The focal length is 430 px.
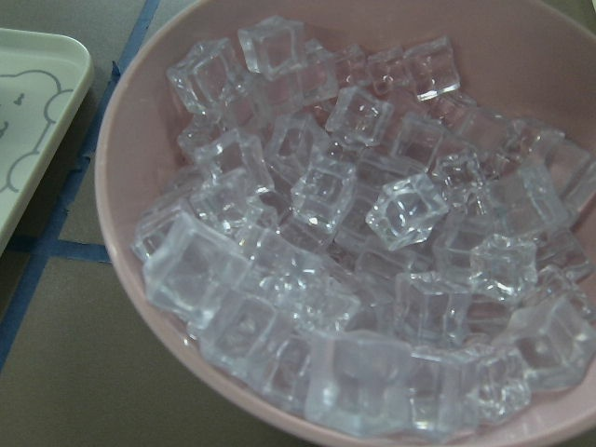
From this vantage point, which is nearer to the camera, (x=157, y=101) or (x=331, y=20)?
(x=157, y=101)

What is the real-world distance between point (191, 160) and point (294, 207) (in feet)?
0.160

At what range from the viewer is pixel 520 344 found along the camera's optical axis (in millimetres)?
141

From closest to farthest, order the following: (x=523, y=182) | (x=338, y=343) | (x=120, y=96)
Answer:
(x=338, y=343) → (x=120, y=96) → (x=523, y=182)

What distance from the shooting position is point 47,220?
236 mm

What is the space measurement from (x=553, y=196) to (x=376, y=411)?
11.9 cm

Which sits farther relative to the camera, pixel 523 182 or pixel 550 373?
pixel 523 182

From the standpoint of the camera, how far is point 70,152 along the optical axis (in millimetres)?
257

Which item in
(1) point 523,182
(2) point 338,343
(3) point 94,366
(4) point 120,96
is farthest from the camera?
(3) point 94,366

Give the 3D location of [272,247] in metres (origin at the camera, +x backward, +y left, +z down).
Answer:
(-0.140, 0.008, 0.007)

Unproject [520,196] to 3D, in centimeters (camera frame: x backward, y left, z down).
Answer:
(-18.0, -9.2, -1.2)

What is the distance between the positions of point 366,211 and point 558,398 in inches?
3.79

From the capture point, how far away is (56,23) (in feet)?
1.016

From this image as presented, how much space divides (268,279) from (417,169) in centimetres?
10.6

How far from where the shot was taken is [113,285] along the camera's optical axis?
0.220 meters

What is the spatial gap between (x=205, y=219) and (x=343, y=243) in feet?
0.216

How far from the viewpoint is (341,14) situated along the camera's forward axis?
0.210m

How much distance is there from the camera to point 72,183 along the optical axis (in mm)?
247

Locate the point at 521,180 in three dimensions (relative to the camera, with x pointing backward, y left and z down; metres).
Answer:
(-0.181, -0.093, -0.019)

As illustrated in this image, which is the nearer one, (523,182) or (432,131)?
(523,182)

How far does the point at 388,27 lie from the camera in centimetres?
21.5

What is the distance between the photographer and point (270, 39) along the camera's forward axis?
7.59 inches

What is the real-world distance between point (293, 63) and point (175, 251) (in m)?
0.115
